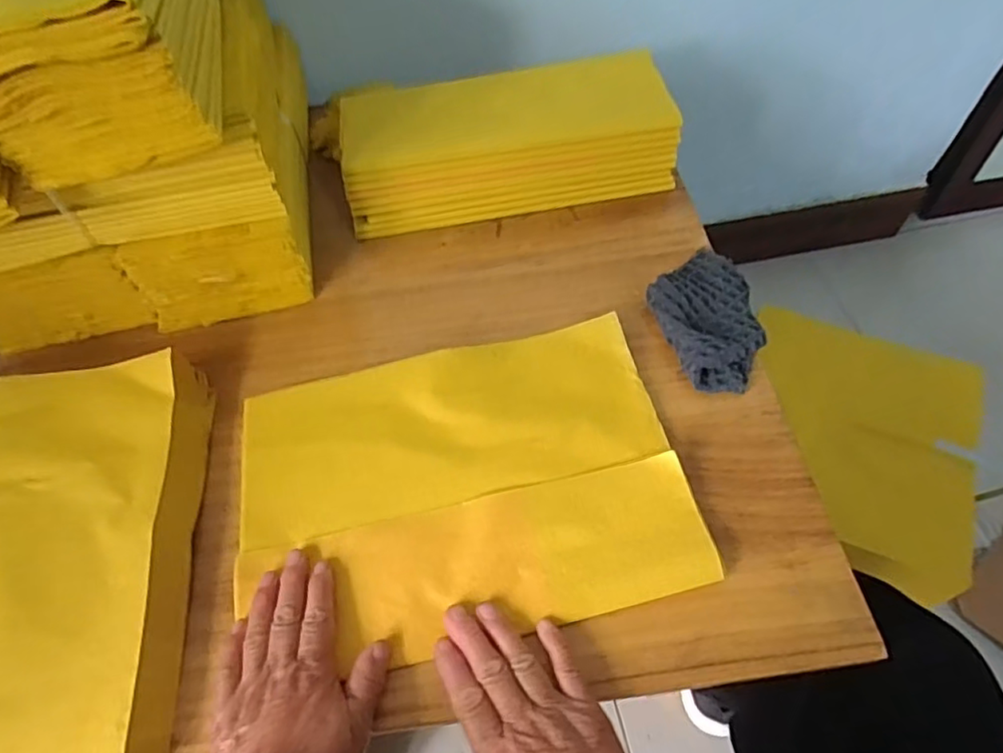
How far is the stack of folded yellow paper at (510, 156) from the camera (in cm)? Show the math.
Edges: (341, 169), (681, 114)
Physical size ≈ 34.4 cm
Size in pixels = √((681 − 341)² + (169 − 114)²) = 344 px
Focal length ≈ 610 px
Distance from the camera = focal length × physical size ÷ size in pixels = 610 × 34.4 ÷ 344 = 61.0 cm
